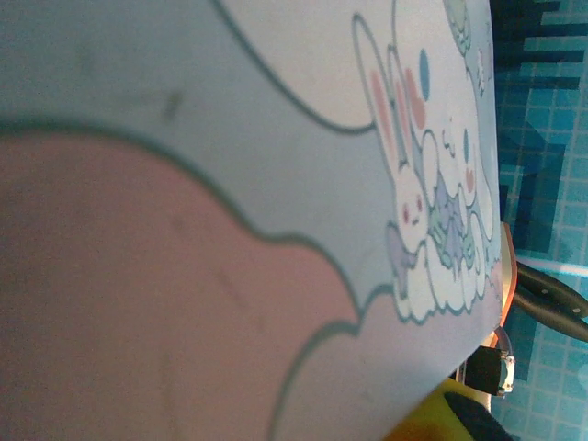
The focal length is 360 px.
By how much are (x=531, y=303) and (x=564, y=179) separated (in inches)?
9.05

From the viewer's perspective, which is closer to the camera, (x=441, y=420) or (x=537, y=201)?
(x=441, y=420)

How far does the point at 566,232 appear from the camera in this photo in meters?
0.550

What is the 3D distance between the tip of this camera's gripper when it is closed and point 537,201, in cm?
61.4

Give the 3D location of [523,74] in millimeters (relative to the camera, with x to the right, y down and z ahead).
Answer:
(378, -239, 583)

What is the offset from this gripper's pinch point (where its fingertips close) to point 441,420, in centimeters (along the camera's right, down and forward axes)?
(2.1, -0.4, -3.9)

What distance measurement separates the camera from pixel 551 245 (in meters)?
0.555

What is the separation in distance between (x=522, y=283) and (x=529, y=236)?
0.137 metres

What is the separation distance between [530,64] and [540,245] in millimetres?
296

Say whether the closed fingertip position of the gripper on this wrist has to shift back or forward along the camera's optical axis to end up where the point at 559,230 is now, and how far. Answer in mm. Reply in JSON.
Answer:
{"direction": "forward", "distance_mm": 459}

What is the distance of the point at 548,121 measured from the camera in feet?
1.860

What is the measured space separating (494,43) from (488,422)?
71.0 cm

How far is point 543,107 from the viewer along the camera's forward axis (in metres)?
0.571

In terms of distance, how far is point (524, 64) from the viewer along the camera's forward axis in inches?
22.95

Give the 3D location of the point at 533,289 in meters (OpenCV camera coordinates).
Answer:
(0.312, 0.091, 0.462)

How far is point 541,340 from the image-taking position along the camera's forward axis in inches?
21.65

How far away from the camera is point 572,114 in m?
0.556

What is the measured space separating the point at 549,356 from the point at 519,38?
1.690 feet

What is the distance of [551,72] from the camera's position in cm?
56.9

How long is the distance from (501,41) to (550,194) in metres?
0.269

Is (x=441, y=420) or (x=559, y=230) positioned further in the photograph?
(x=559, y=230)

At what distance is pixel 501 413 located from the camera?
0.563 m

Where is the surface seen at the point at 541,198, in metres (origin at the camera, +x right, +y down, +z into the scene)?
(0.394, -0.034, 0.564)
